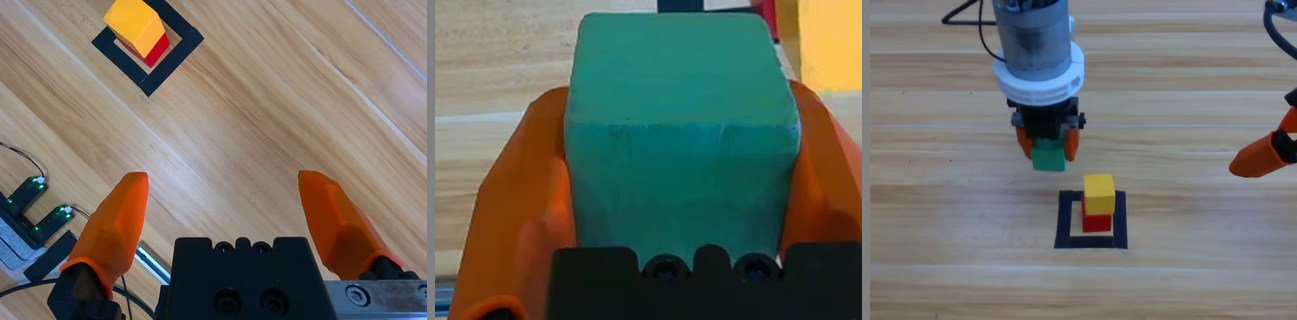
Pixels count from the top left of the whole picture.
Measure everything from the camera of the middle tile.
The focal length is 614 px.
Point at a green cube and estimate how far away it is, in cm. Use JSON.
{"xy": [678, 127], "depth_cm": 10.8}
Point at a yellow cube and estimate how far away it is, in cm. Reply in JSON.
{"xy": [856, 5], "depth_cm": 17.6}
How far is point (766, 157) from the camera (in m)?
0.110
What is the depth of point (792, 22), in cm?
18.7
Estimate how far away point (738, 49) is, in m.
0.125
